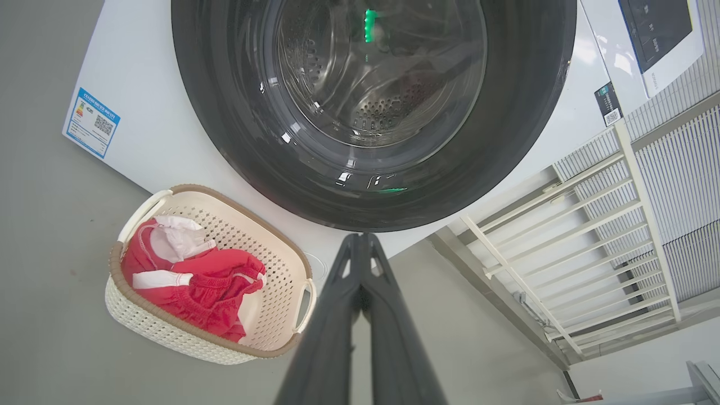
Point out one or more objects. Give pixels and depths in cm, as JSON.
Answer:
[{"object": "door", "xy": [224, 135], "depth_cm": 40.3}, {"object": "white slatted rack", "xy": [590, 225], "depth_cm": 137.5}, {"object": "clothes", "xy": [197, 281], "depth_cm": 40.3}, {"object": "basket", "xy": [168, 335], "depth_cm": 37.0}]

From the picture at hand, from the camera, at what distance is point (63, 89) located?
0.442m

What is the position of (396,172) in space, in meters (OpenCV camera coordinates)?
(0.058, -0.072, 0.463)

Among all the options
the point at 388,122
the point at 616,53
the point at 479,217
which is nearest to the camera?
the point at 616,53

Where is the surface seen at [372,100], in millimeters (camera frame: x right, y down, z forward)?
(17, -180, 430)

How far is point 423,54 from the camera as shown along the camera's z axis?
38.0cm

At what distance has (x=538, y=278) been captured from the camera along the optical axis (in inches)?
65.33

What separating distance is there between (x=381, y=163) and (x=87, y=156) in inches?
19.55

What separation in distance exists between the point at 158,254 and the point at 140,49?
0.286m

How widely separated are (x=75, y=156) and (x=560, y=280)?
6.933 feet

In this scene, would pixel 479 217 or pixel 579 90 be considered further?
pixel 479 217

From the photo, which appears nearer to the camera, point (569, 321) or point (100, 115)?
point (100, 115)

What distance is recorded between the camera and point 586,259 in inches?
59.26

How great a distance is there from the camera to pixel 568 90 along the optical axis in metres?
0.346

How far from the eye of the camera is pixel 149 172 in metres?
0.464

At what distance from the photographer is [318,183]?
1.502 feet

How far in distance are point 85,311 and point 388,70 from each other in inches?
21.39

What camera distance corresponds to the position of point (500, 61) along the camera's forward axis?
0.339 meters
